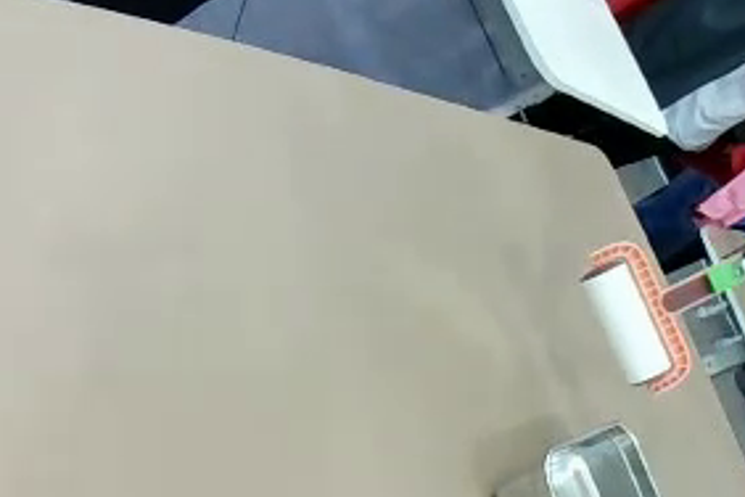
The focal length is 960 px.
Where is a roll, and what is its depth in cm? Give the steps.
Pixel: (614, 294)
Edges: (603, 271), (653, 376)
Apparent size = √((653 − 603)² + (376 − 271)²) = 116 px
True size ≈ 10.0 cm
Distance from the camera = focal length × true size ÷ apparent size = 960 × 10.0 ÷ 116 = 82.8 cm
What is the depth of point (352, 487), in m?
0.56
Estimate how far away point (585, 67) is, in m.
1.49
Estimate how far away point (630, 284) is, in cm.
81.5
